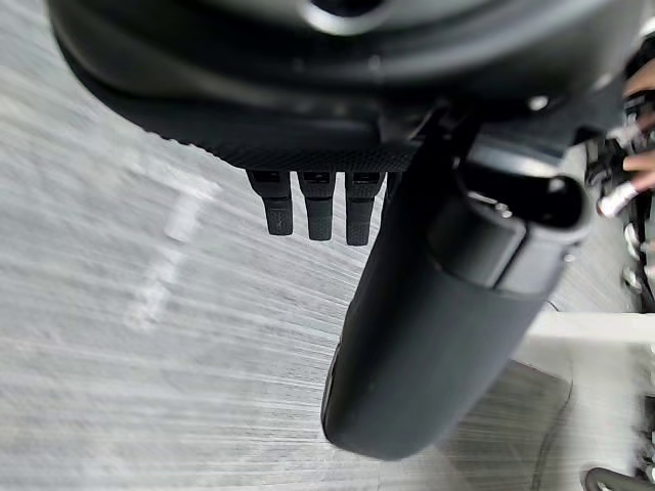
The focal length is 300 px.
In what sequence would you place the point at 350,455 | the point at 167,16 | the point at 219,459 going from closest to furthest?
the point at 167,16 < the point at 219,459 < the point at 350,455

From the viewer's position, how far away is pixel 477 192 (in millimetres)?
47

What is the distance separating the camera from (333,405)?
7.5 cm

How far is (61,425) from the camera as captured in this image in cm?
44.4

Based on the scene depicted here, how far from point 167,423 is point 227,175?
1.556ft

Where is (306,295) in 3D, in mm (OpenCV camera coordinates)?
(-85, 79, 715)

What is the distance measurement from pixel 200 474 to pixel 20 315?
1.284ft

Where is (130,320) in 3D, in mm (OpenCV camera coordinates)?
(-356, 99, 507)

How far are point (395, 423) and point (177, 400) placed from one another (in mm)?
603

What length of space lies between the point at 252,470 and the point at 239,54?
2.430 ft

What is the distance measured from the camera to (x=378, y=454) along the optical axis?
0.246 feet

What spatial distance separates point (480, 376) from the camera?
0.058 meters

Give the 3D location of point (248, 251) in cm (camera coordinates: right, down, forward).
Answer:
(-19.9, -2.2, 63.7)

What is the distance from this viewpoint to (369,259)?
2.43 inches

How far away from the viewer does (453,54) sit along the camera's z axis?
40 mm

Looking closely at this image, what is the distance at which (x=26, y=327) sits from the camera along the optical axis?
0.429 metres

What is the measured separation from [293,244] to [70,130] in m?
0.424

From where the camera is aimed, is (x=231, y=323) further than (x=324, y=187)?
Yes

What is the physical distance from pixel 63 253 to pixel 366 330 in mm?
588

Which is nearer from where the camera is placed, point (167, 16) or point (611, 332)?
point (167, 16)

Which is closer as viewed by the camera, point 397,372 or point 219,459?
point 397,372

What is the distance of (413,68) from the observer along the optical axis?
0.042m

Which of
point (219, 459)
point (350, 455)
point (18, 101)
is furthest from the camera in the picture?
point (350, 455)
